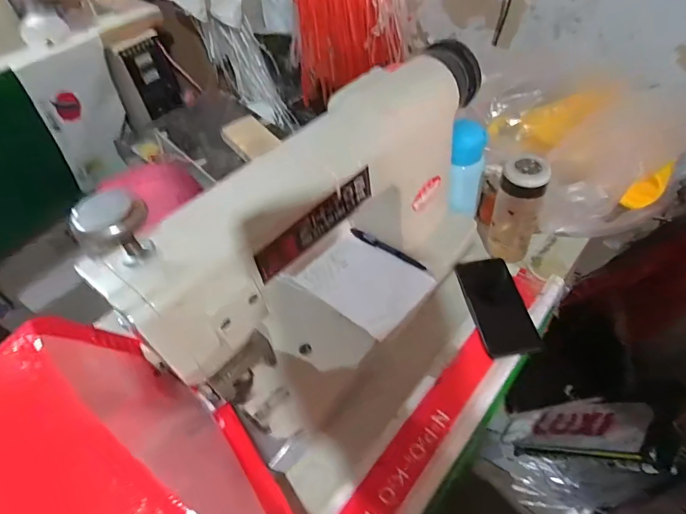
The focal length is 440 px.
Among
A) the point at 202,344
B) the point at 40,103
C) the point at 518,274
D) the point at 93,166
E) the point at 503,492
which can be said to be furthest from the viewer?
the point at 93,166

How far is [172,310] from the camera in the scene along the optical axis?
0.368 m

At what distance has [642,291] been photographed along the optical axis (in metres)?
0.900

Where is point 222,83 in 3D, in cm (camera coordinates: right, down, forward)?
(-42.3, -61.5, 159.6)

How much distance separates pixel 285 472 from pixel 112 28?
147.1 cm

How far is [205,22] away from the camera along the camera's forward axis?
143.4 cm

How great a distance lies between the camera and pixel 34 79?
1310mm

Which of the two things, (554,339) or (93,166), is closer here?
(554,339)

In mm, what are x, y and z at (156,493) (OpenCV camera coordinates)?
(-129, 165, 316)

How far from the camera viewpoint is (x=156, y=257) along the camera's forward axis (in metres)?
0.380

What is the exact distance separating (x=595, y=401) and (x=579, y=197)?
606mm

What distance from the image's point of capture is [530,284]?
63.6cm

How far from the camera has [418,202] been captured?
0.603 meters

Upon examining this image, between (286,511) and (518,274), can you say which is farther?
(518,274)

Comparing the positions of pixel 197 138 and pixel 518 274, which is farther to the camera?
pixel 197 138

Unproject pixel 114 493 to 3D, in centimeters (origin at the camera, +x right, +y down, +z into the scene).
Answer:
(-15.5, 16.2, 31.4)

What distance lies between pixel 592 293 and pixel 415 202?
0.689m

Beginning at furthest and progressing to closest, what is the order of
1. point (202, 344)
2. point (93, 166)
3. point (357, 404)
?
point (93, 166), point (357, 404), point (202, 344)

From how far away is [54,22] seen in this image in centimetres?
133.3

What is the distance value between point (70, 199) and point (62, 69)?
0.451 metres

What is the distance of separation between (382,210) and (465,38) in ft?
2.101

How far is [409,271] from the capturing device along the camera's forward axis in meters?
0.626

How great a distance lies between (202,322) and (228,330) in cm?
2.8
